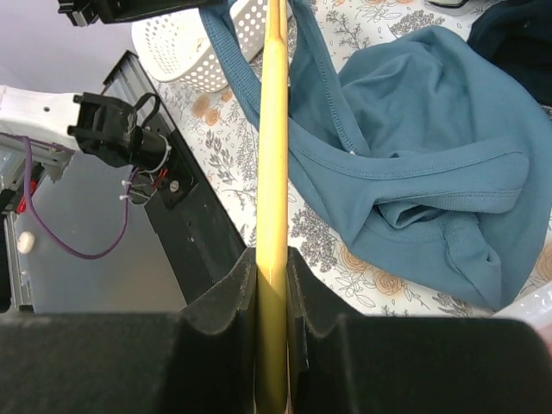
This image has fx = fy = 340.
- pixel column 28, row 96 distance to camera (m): 0.43
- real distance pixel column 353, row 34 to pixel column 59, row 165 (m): 0.71
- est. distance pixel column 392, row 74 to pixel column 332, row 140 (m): 0.10
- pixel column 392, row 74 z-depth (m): 0.34
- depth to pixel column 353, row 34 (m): 0.42
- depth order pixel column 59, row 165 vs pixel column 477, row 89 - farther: pixel column 59, row 165
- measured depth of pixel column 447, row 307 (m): 0.30
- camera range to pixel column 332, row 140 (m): 0.33
